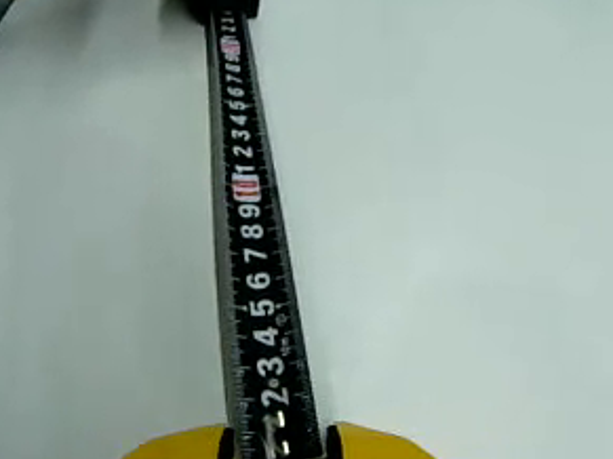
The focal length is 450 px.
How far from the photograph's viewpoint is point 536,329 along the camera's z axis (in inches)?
5.98

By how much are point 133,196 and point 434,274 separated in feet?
0.419

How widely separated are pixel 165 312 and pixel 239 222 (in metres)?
0.043

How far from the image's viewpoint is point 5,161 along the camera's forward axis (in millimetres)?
194

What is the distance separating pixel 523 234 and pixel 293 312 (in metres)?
0.102

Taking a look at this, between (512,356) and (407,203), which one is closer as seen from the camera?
(512,356)

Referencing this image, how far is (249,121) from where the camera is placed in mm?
192

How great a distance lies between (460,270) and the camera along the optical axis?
165mm

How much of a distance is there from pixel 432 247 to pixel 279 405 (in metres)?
0.085

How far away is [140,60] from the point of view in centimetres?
23.2

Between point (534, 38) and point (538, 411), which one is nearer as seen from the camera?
point (538, 411)

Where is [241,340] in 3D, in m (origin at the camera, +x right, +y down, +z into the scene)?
(-0.020, 0.035, 0.137)

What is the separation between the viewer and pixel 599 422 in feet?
0.432

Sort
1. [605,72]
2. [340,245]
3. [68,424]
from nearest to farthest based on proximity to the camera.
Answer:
1. [68,424]
2. [340,245]
3. [605,72]

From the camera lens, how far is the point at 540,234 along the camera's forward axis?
173 mm

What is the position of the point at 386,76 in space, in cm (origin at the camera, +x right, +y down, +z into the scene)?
(4.3, -7.9, 22.1)

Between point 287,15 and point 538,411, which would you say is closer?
point 538,411

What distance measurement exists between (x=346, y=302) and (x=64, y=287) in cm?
11.0

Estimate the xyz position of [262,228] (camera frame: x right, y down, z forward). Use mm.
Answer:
(-16, 0, 161)

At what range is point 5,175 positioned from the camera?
7.42 inches

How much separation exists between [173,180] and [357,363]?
10.7 centimetres

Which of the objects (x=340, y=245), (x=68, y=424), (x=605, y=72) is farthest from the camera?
(x=605, y=72)

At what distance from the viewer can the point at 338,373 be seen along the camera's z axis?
0.145m
